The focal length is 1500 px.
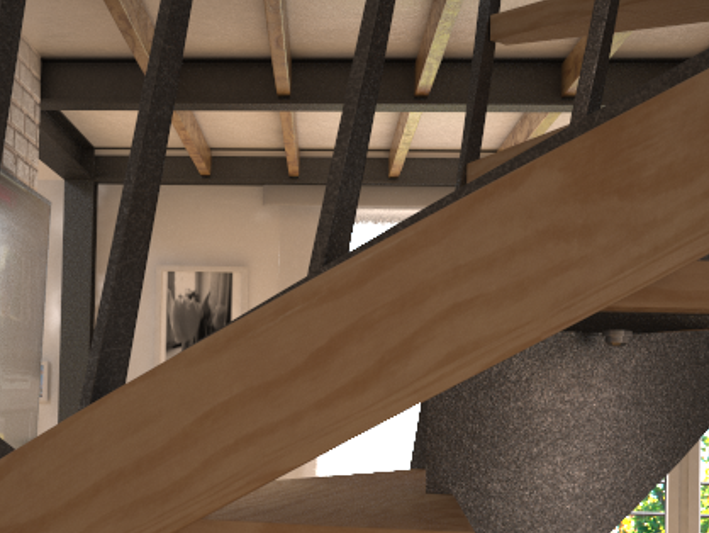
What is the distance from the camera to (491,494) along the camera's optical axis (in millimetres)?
1721

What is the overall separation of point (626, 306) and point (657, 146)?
13 cm

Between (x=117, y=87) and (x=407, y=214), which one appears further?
(x=407, y=214)

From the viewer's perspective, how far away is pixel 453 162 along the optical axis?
21.9 ft

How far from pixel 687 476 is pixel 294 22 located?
136 inches

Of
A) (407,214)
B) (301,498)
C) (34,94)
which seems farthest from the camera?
(407,214)

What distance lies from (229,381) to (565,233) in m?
0.30

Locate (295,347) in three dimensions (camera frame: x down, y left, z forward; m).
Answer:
(0.07, 0.05, 1.26)

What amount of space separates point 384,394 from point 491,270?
133 mm

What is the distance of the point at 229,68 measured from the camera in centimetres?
485

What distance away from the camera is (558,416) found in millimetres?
1736

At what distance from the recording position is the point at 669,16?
7.16ft

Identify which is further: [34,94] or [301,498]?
[34,94]

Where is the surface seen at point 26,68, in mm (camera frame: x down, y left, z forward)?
(-603, 995, 4516)

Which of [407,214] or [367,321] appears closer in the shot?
[367,321]

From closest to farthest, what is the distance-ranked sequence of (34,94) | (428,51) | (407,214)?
(428,51)
(34,94)
(407,214)

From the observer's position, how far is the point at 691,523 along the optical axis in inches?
272

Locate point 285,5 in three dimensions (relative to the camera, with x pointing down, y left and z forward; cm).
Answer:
(-69, 19, 405)

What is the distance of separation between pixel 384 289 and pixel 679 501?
5.92 meters

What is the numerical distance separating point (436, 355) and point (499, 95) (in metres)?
3.68

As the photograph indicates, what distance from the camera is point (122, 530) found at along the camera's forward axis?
128 cm

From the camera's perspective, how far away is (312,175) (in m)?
6.65

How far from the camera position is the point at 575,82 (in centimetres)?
461
